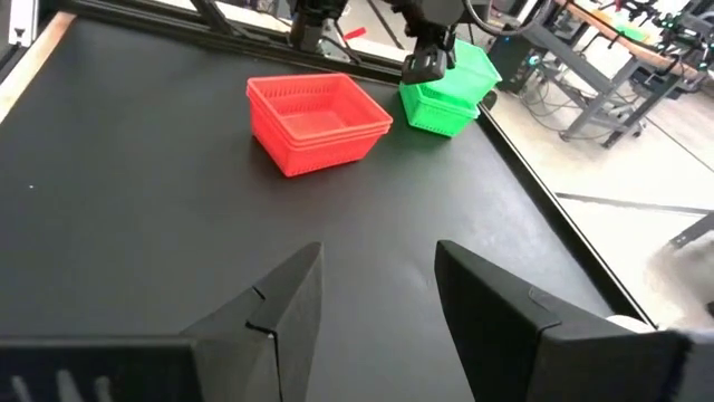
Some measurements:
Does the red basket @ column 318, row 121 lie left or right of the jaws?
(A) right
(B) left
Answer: (B) left
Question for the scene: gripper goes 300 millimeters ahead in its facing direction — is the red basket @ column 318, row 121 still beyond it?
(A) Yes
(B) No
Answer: (A) Yes
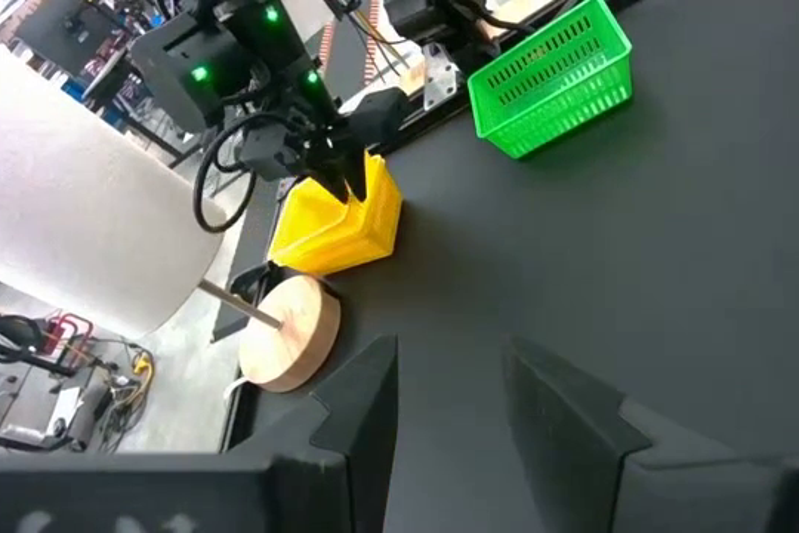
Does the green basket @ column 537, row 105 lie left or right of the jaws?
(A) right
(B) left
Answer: (A) right
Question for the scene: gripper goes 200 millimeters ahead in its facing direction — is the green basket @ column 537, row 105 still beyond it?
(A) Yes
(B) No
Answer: (A) Yes
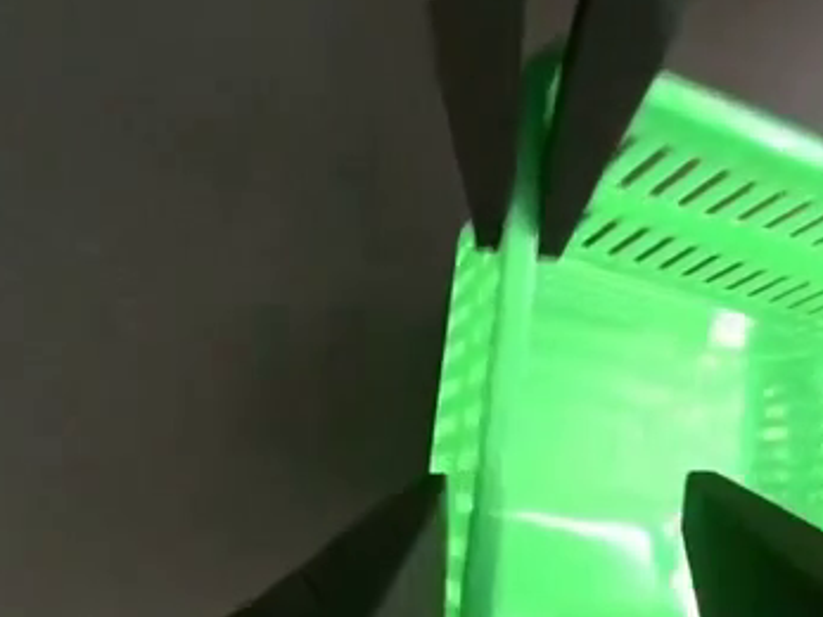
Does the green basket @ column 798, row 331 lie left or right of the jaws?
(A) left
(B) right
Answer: (B) right
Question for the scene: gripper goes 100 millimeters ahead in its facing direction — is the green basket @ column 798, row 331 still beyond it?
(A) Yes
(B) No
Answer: (B) No
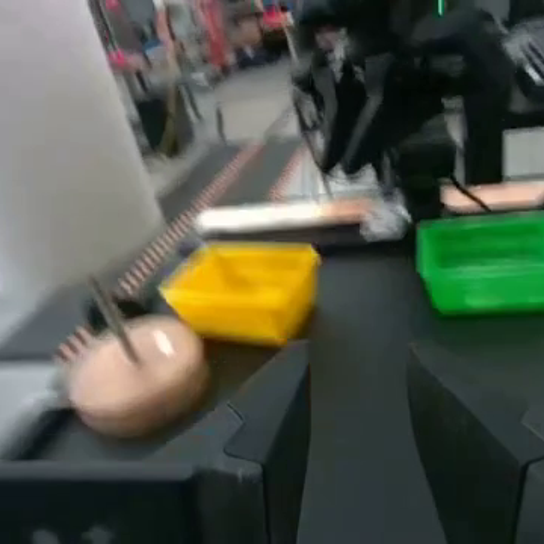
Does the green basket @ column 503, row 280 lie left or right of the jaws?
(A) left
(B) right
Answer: (B) right
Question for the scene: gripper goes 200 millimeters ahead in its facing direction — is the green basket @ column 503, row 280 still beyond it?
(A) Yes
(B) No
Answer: (A) Yes
